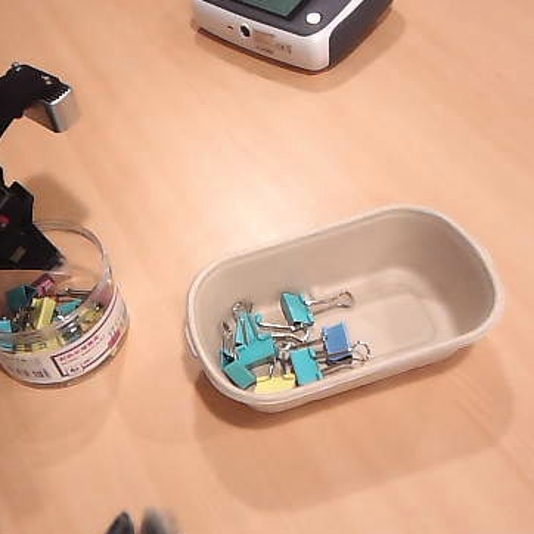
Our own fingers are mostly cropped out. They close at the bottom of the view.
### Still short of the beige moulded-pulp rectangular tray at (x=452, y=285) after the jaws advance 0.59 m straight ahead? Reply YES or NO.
NO

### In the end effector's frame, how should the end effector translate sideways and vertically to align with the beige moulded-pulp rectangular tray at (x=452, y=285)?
right 17.3 cm / down 16.1 cm

